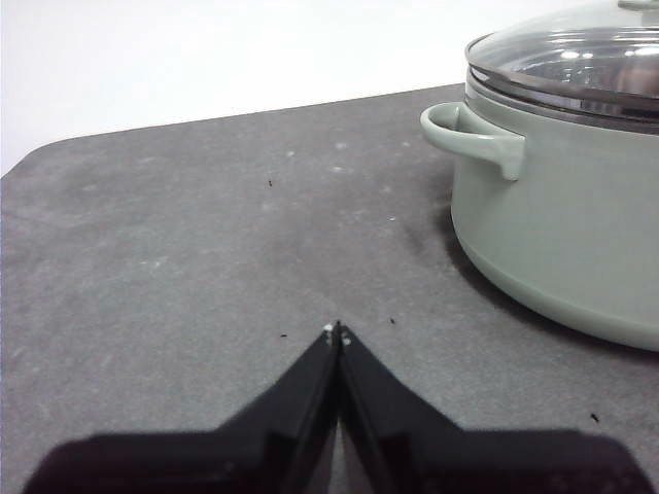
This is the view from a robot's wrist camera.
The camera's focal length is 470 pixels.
Operator: Could you estimate how far pixel [292, 323] is from the camera? (in cm)
Robot: approx. 31.6 cm
Operator: Looking at this photo, is pixel [168, 157] farther from the camera than pixel [92, 393]? True or false?
Robot: true
Operator: How far is pixel [480, 345] from where the picture was taken? (in cm)
Robot: approx. 28.4 cm
Operator: distance camera pixel [224, 247]
(in cm)
Robot: approx. 40.6 cm
Operator: How far is pixel [89, 241] from pixel [224, 247]? (in cm)
Robot: approx. 13.6 cm
